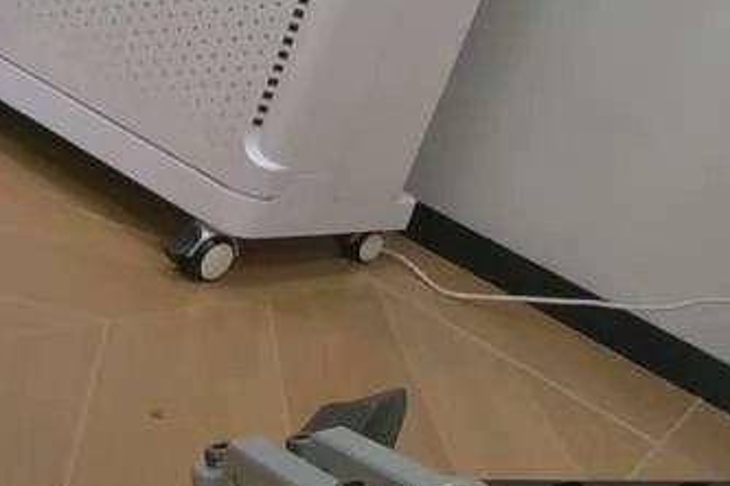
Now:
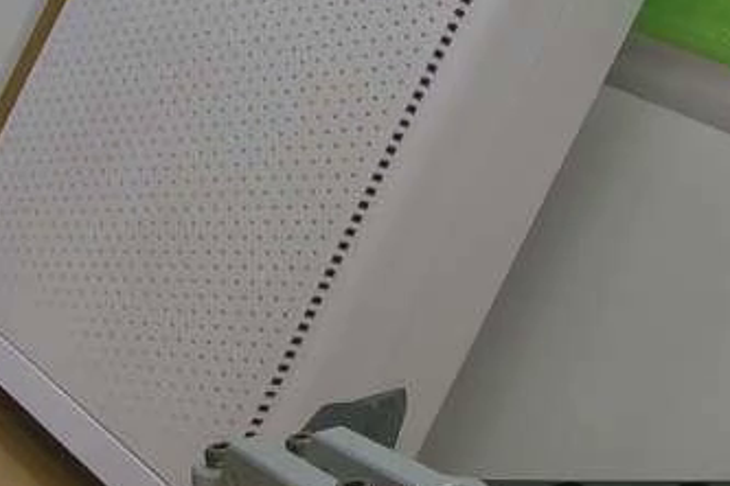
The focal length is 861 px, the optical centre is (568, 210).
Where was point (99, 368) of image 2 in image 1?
[101, 69]
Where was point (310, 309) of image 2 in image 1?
out of view
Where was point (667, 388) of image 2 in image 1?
[646, 95]
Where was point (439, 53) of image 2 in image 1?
out of view
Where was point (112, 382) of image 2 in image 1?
[117, 79]
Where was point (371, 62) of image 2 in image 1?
out of view
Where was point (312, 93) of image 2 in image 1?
out of view
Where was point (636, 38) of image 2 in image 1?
out of view
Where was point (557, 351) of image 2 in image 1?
[538, 72]
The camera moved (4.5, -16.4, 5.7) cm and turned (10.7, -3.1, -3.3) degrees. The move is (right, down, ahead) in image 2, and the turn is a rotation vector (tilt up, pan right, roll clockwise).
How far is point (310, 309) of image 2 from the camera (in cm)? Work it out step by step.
In image 1: out of view, so can't triangulate
Depth ≈ 78.1 cm
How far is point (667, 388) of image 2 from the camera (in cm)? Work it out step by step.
In image 1: (646, 95)
Lens distortion: small
Corrected for the turn = (646, 95) rotated by (-10.7, 3.1, 3.3) degrees = (695, 262)
Disparity in y = 262 - 388 = -126 px
Pixels from centre = 262 - 210 = 52 px
Depth = (focal length * move down - pixels from centre * move ahead) / disparity = (861 * (-16.4) - 52 * 5.7) / (-126) = (-14120.4 - 296.4) / (-126) = -14416.8 / (-126) = 114.4 cm
